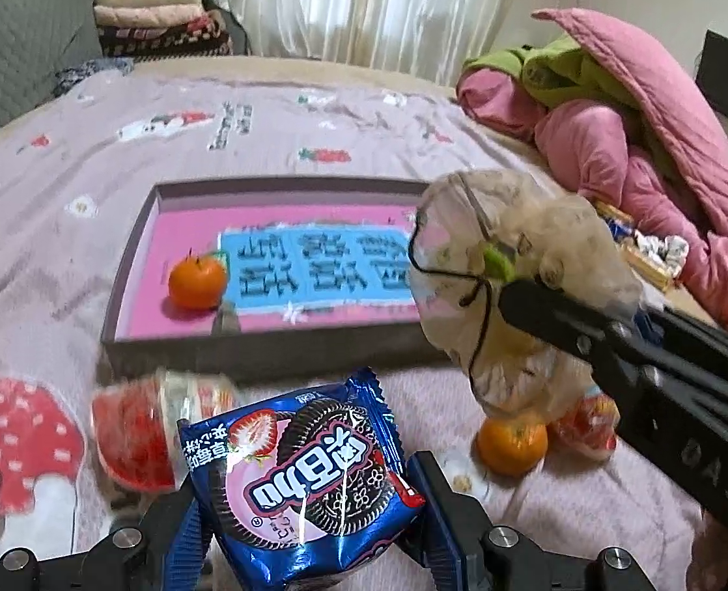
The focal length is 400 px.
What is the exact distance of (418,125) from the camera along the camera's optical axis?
73.4 cm

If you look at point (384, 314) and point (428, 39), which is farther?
point (428, 39)

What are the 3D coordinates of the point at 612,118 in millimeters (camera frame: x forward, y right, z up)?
(601, 472, 350)

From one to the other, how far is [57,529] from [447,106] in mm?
1076

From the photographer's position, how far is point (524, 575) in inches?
2.33

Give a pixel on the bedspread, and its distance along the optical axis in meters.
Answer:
(1, 299), 0.215 meters

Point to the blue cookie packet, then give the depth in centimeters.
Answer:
[304,488], 8.6 centimeters

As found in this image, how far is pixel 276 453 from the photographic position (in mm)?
93

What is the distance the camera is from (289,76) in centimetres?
103.9

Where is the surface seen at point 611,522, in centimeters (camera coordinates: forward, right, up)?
(17.1, 14.7, -12.1)

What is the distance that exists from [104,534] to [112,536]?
0.09 metres

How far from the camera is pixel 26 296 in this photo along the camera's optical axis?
0.736 ft

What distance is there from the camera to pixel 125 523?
0.419ft

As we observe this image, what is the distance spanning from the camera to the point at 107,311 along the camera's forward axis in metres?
0.18

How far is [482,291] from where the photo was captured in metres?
0.15

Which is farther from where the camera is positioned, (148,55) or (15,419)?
(148,55)

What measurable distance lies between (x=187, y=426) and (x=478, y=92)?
1115mm

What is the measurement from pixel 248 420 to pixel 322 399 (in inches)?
0.87

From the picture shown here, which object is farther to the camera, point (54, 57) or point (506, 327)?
point (54, 57)

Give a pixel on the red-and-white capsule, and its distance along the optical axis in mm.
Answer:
(151, 429), 128 mm
